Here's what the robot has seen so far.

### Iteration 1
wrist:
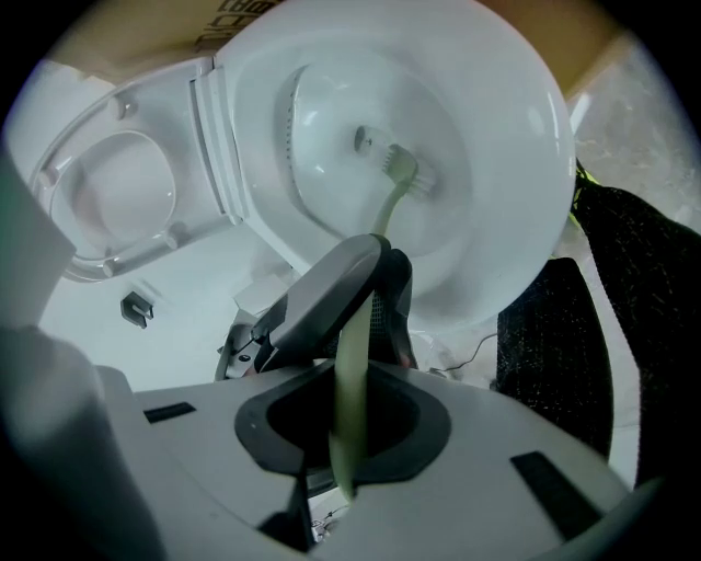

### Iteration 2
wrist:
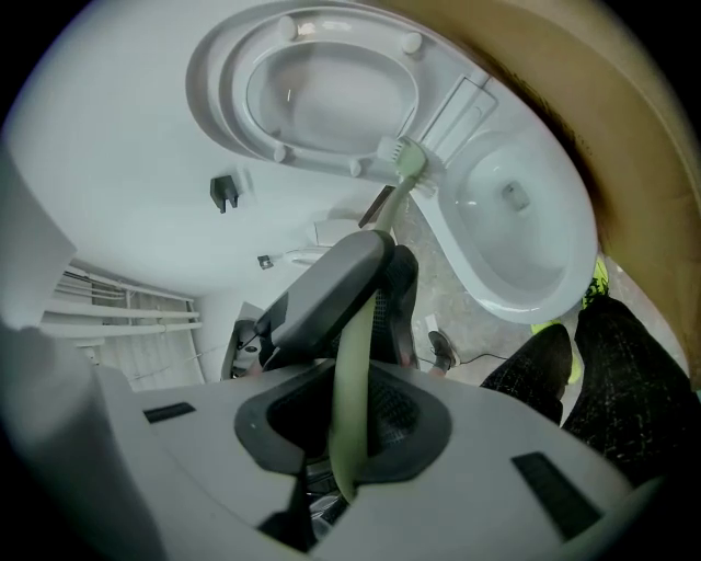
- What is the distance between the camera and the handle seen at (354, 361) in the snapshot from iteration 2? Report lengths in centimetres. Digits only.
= 8.9
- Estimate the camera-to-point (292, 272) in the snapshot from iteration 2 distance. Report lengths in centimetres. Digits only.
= 259.5
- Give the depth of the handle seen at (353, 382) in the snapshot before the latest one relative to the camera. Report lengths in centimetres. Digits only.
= 8.5
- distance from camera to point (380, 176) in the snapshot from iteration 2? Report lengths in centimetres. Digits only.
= 46.6
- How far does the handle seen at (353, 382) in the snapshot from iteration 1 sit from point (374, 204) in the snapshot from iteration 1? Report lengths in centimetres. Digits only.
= 33.7
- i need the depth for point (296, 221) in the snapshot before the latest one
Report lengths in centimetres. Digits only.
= 32.5
